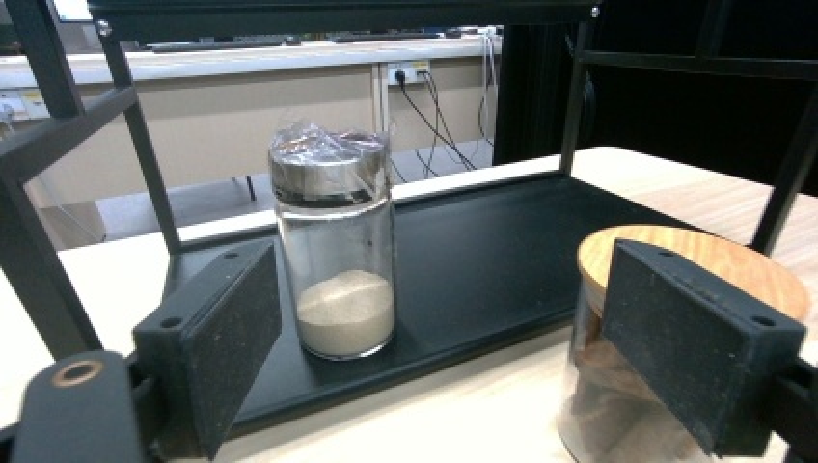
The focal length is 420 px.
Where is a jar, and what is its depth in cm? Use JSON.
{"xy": [328, 166], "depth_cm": 17.1}
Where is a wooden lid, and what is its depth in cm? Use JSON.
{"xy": [745, 267], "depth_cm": 14.4}
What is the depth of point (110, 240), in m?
1.753
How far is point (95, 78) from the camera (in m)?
1.193
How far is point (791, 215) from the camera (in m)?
0.383
